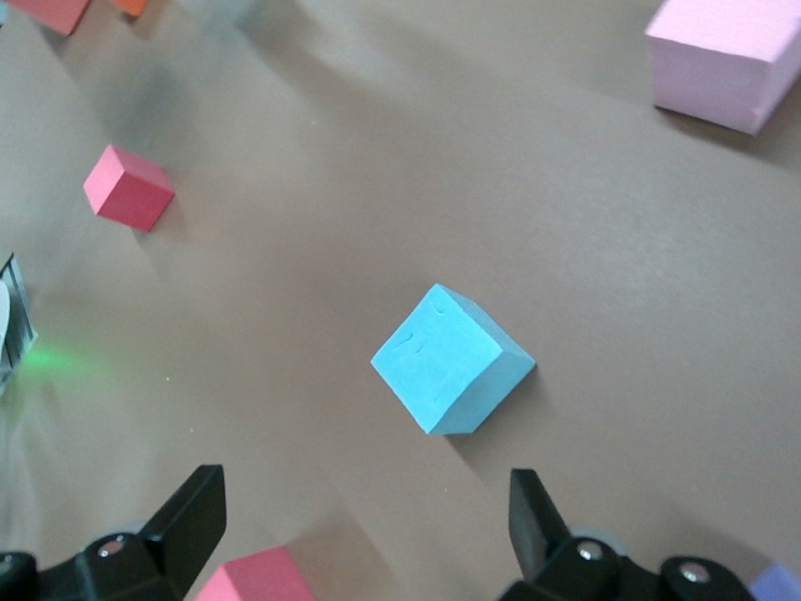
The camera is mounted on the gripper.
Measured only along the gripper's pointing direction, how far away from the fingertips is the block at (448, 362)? 10.5 centimeters
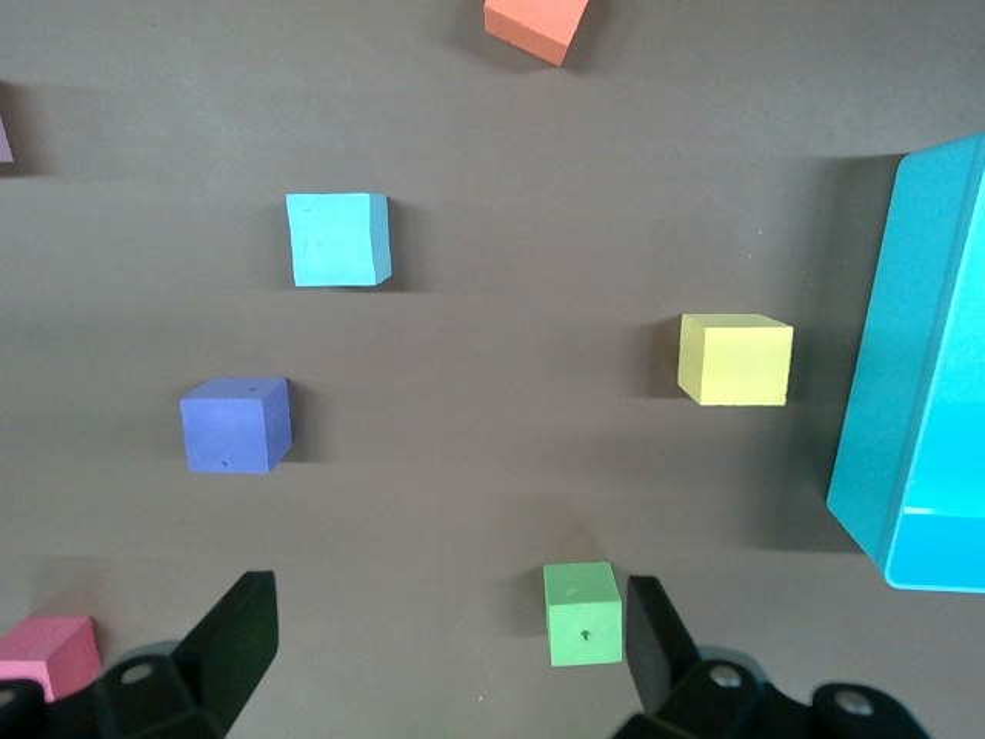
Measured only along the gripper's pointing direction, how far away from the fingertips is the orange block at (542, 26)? 24.1 centimeters
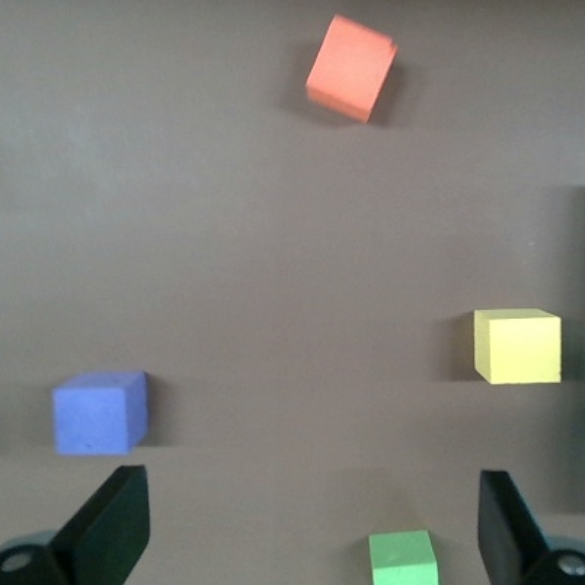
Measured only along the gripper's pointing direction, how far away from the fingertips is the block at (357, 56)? 33.7 centimeters
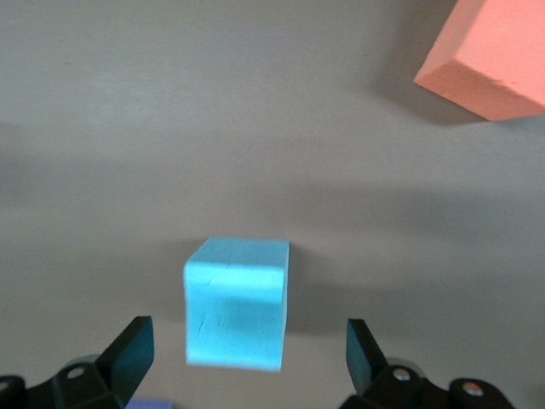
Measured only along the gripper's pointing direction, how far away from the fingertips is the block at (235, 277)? 2.6 centimeters
